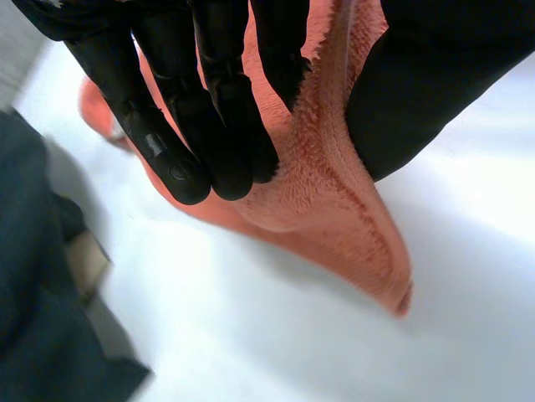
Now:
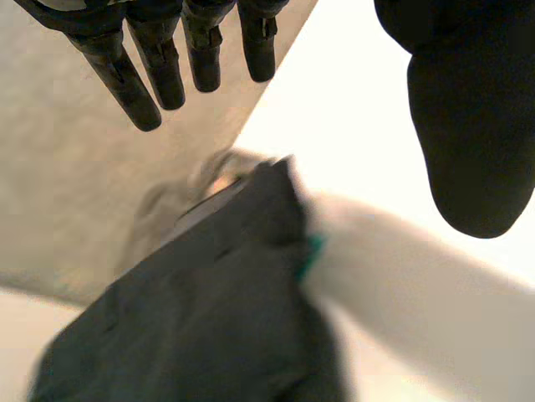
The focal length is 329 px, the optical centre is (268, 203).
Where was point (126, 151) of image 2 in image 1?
out of view
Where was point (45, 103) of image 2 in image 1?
out of view
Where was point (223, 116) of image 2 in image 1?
out of view
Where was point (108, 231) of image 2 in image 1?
out of view
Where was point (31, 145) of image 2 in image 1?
out of view
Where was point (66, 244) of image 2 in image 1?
out of view
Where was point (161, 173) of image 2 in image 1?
out of view
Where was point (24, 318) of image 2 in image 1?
out of view
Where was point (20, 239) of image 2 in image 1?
out of view
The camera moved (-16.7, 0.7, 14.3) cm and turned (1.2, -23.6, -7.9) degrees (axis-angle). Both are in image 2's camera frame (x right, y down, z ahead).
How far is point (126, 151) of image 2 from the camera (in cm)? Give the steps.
Match in image 1: out of view, so can't triangulate
Estimated depth ≈ 55.5 cm
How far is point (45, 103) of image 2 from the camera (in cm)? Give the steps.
Match in image 1: out of view, so can't triangulate
Estimated depth ≈ 48.6 cm
